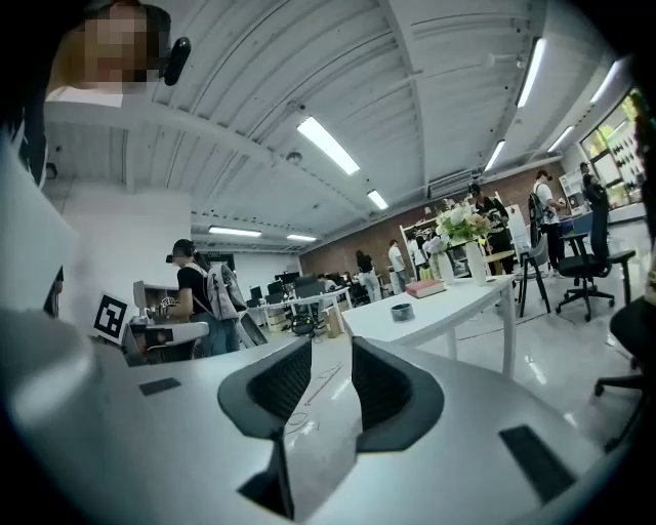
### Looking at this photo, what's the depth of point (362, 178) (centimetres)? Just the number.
307.0

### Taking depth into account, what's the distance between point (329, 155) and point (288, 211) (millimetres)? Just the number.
2181

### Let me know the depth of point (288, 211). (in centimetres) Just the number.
366.9

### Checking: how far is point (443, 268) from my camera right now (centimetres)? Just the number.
82.3

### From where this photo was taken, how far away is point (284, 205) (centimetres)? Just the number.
336.3

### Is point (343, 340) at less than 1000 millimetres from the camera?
no

